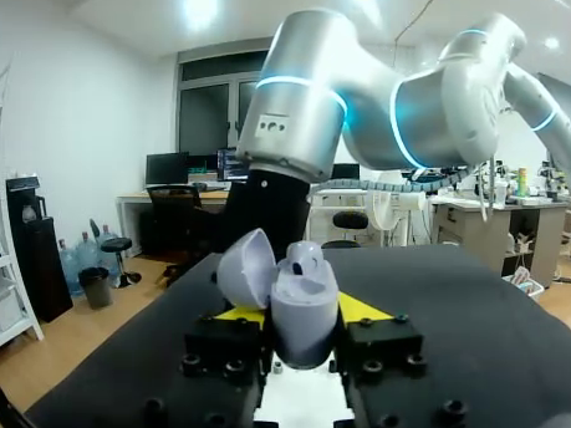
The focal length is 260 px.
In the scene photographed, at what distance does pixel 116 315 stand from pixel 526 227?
115.60 inches

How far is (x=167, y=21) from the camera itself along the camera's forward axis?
1.92 metres

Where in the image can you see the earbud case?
(304, 293)

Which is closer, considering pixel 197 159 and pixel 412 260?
pixel 412 260

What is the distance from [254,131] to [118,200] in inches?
108.44

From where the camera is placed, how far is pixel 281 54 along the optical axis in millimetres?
222

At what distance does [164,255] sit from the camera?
2716 mm

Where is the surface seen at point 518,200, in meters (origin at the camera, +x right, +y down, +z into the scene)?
(1.499, -0.053, 1.197)

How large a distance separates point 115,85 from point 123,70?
0.23 metres

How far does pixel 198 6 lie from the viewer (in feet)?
5.83

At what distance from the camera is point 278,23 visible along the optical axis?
2.24 metres

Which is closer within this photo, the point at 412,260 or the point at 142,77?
the point at 412,260

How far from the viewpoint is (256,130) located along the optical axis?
220 mm

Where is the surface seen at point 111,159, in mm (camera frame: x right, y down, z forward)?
(-1808, -518, 2227)

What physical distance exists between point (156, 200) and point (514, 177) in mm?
2861

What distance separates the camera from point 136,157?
2597 mm

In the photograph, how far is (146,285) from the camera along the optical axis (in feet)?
6.53

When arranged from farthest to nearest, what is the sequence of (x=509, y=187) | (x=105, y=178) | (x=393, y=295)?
1. (x=105, y=178)
2. (x=509, y=187)
3. (x=393, y=295)
